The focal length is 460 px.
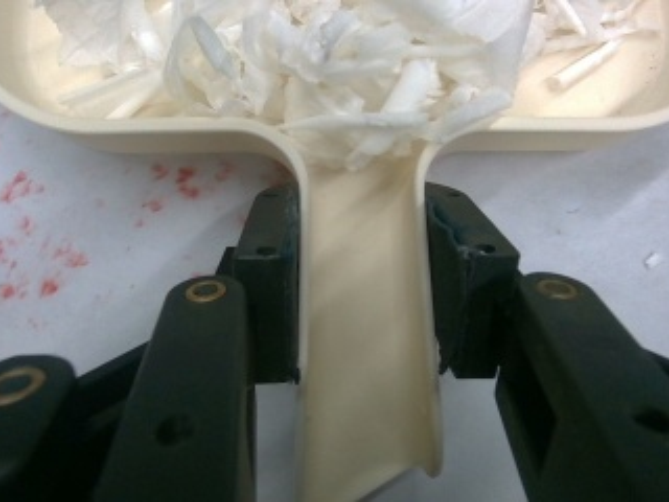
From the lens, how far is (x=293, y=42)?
3.37 inches

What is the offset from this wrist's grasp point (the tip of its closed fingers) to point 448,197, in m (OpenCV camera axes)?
(0.019, -0.006, -0.014)

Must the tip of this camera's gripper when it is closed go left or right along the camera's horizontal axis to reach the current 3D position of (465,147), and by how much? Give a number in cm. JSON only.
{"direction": "right", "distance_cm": 2.5}

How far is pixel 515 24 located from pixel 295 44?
0.136 feet

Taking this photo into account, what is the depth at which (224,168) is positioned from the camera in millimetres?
118

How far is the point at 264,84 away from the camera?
0.297ft

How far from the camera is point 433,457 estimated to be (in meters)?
0.089

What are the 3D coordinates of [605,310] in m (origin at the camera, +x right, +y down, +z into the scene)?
(0.040, 0.009, 0.067)

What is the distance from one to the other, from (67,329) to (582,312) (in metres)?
0.114

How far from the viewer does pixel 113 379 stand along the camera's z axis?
0.065 meters

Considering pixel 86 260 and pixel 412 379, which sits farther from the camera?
pixel 86 260

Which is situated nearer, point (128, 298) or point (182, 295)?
point (182, 295)

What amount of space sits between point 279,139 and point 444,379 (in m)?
0.068

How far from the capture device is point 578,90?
0.107 m

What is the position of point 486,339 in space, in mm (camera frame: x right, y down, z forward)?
(26, 15, 78)

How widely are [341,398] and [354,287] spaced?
0.023 metres

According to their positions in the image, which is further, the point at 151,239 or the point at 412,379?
the point at 151,239

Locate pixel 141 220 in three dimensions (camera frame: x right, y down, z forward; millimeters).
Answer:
(-50, -8, 117)

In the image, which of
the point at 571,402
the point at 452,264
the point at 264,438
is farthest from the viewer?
the point at 264,438

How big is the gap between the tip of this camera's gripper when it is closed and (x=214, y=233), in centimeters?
3.7

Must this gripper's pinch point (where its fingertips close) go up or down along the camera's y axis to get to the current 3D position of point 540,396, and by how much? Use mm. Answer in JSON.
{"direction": "down", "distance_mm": 26}

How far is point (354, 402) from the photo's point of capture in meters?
0.095

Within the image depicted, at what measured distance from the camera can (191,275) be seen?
4.55 inches

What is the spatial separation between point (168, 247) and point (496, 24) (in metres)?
0.090

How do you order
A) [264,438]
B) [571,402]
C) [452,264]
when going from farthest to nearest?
[264,438]
[452,264]
[571,402]

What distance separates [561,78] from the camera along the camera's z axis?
105mm

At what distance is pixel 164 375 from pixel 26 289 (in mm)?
82
